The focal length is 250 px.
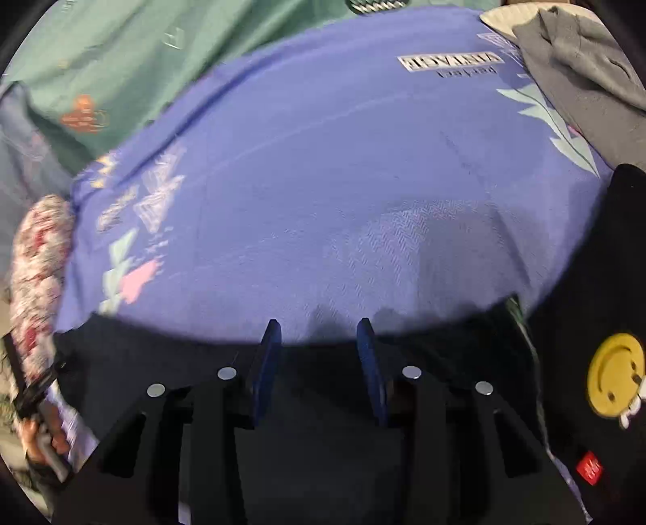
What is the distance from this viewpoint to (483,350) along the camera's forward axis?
109 mm

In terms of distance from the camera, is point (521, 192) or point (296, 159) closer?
point (521, 192)

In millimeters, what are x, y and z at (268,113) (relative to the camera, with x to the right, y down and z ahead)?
(-64, -187, 265)

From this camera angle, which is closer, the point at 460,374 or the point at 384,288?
the point at 460,374

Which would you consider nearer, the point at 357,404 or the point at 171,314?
the point at 357,404

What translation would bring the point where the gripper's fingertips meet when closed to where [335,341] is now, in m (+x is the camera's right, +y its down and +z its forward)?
(0.008, 0.009, 0.013)

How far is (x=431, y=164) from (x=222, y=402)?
0.200 meters

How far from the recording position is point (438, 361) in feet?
0.381

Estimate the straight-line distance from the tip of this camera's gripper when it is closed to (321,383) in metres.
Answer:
0.033

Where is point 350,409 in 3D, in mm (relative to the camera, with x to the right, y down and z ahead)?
(17, 81, 120)

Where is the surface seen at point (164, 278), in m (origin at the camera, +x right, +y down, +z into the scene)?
(-0.164, 0.015, 0.227)

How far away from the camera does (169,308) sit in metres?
0.206

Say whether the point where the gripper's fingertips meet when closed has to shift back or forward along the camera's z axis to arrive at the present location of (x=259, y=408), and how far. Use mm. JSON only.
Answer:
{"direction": "back", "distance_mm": 58}

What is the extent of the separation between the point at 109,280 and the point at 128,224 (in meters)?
0.095

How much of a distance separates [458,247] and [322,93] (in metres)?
0.238

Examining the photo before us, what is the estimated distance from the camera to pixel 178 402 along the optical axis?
0.064 m

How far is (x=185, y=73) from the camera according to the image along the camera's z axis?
35.5 centimetres

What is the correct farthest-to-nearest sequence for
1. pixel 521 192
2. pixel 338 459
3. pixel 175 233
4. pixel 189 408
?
pixel 175 233, pixel 521 192, pixel 338 459, pixel 189 408

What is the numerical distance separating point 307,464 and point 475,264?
0.157m

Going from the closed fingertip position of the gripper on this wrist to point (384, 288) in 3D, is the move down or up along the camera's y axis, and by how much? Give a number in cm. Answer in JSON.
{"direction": "up", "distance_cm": 2.2}

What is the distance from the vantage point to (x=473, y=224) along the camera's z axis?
0.464ft

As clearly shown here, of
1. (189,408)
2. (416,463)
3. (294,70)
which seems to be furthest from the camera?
(294,70)

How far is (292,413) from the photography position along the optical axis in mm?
129

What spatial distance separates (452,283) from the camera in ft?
0.433

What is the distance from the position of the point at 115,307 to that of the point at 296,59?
0.447m

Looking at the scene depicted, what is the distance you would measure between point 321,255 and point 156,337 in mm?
172

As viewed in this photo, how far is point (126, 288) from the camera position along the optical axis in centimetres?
25.3
